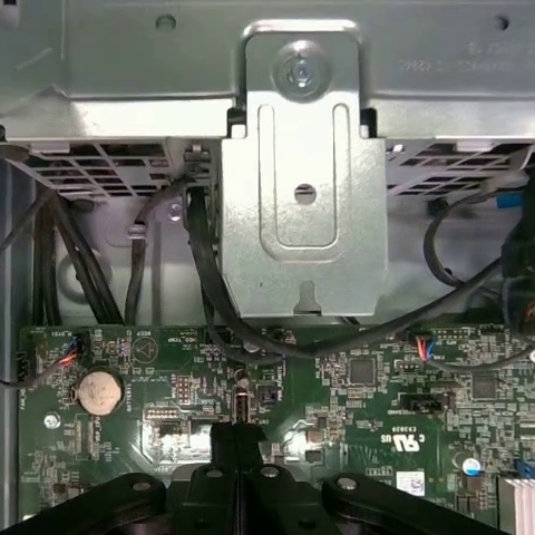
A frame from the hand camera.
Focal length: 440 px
From the camera's view, would pushing the coin battery at [98, 394] on its left side make it slide toward the metal drive cage? Answer: Yes.
Suppose the wrist-camera picture is spun 180 degrees. Of the coin battery at [98, 394] or the metal drive cage, which ends up closer to the image's top? Answer: The coin battery.
In a swap of the metal drive cage and the coin battery at [98, 394], is the metal drive cage's trip across the image toward the left or right? Answer: Left.
Switching sharp focus from the coin battery at [98, 394] to the metal drive cage, should the focus distance move farther or nearer? Answer: Nearer.
In a coordinate system for this image where y increases upward, would the metal drive cage get a higher y value than the coin battery at [98, 394]? Answer: Yes.
